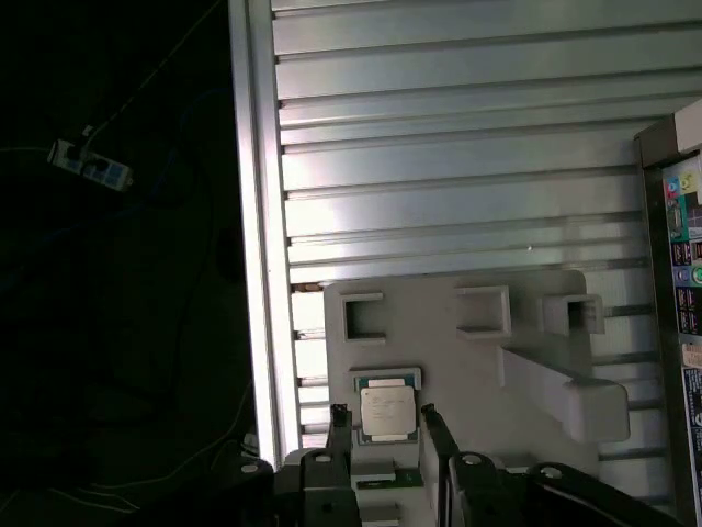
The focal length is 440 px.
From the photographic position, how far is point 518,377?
318 millimetres

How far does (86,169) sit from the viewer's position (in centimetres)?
119.8

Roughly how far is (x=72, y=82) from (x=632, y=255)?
142.3cm

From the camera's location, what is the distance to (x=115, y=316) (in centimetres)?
119.4

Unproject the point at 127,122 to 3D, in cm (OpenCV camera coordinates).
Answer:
(-61.7, -41.7, 120.3)

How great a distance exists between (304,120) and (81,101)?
1.153m

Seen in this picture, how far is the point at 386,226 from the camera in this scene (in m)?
0.367

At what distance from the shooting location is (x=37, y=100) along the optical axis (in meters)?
1.214

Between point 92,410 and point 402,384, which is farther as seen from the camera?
point 92,410

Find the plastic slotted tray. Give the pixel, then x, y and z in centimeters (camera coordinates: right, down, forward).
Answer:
[428,331], at (6.5, 4.8, 35.7)

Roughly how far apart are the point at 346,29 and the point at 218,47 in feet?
3.253

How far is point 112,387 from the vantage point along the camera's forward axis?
3.918ft

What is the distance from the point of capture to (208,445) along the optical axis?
3.896ft

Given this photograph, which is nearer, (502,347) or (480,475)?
(480,475)

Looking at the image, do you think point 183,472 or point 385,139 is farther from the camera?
point 183,472

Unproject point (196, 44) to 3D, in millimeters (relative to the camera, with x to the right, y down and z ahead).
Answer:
(-424, -634, 1202)

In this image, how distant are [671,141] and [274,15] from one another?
0.333 metres

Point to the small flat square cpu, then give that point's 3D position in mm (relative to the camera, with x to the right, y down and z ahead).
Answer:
[389, 415], at (32, 113, 342)

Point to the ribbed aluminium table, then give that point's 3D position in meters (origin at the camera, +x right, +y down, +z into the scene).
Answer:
(439, 165), at (0.076, -0.090, 0.367)

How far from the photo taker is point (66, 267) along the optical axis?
3.933 feet
